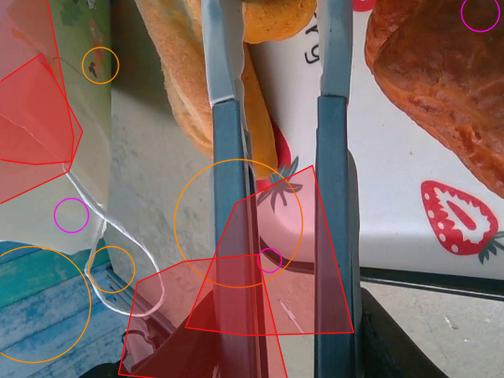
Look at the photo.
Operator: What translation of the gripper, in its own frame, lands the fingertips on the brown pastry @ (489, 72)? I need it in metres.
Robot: The fingertips need to go 0.056 metres to the right, 0.053 metres up and 0.037 metres forward.
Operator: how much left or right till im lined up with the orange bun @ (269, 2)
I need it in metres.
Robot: It comes to 0.007 metres to the left.
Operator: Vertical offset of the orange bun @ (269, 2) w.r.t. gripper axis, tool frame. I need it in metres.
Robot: Moving 0.070 metres up aligns it.
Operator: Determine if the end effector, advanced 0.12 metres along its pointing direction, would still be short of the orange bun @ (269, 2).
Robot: No.
